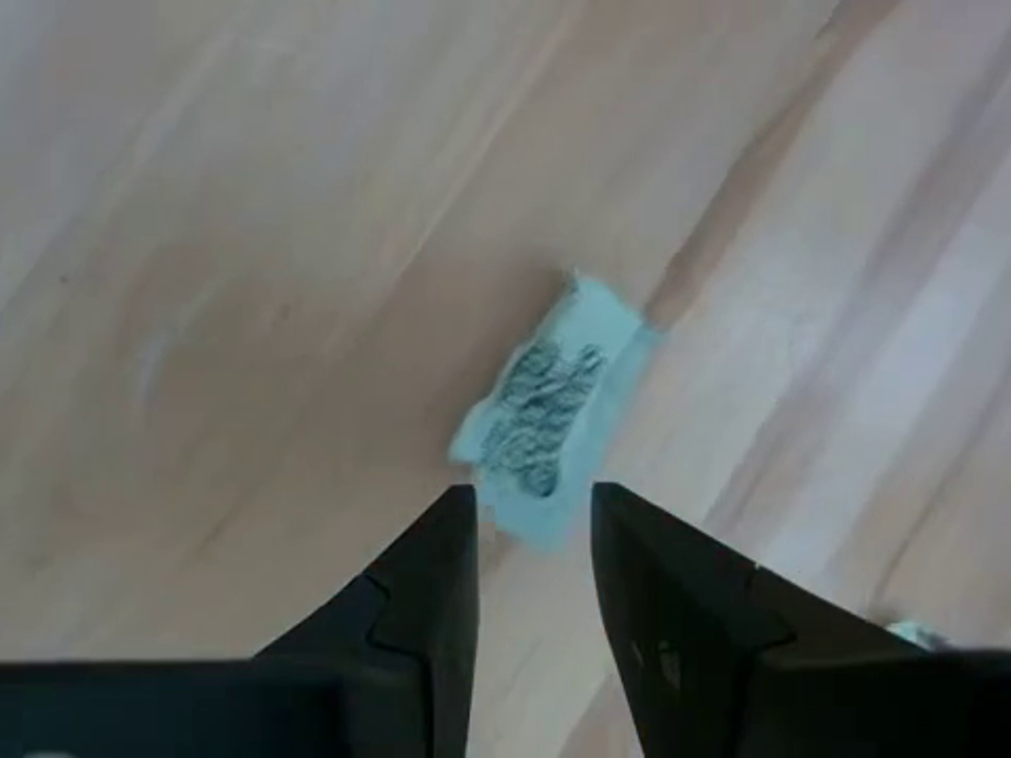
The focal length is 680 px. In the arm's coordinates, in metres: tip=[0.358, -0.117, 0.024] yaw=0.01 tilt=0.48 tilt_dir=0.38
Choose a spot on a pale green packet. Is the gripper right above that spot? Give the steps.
Pale green packet: at (550, 401)
Where the gripper would land: (488, 479)
Gap right in the image ≈ 0.014 m
Gap up in the image ≈ 0.012 m
Image right, in the arm's axes = (cos(yaw), sin(yaw)) = (cos(0.01), sin(0.01)) = (1.000, 0.010)
Image up, in the arm's axes = (-sin(yaw), cos(yaw)) = (-0.010, 1.000)
Move = gap right × image right + gap up × image up = 0.014 × (1.000, 0.010) + 0.012 × (-0.010, 1.000) = (0.014, 0.012) m
Goal = tip + move = (0.358, -0.117) + (0.014, 0.012) = (0.372, -0.105) m
Distance to move = √(0.014² + 0.012²) = 0.018 m
Lined up (within 0.02 m)? 0.018 < 0.02, so yes
